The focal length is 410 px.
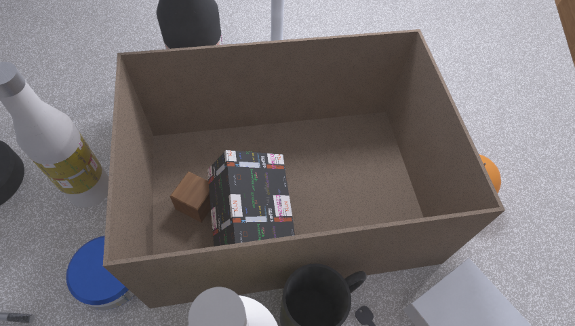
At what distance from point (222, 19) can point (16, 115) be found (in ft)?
1.478

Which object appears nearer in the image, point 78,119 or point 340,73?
point 340,73

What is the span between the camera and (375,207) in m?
0.585

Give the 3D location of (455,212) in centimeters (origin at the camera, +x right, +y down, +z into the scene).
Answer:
(20.1, 5.9, 49.2)

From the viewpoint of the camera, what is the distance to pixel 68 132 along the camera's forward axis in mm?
462

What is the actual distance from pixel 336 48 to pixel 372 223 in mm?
242

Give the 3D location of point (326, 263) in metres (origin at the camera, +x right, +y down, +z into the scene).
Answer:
(0.044, 0.113, 0.462)

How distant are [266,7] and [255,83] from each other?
0.997 ft

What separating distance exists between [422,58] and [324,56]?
0.413 ft

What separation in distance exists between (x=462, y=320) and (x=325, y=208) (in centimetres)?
21.7

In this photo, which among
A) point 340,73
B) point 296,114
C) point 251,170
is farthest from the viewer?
point 296,114

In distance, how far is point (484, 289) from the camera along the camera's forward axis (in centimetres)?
49.9

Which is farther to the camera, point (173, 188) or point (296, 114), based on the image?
point (296, 114)

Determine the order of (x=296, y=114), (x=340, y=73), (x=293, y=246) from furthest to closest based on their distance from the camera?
(x=296, y=114) → (x=340, y=73) → (x=293, y=246)

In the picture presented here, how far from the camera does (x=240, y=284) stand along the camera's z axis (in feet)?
1.572

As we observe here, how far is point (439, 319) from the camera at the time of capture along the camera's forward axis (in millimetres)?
479

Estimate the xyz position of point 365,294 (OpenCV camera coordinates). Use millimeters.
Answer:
(100, 167, 525)

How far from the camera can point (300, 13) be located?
2.612 ft

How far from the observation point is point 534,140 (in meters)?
0.664

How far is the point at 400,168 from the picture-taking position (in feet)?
2.038

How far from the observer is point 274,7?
0.647m

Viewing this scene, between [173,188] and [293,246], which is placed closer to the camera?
[293,246]

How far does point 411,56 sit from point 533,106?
29.0cm
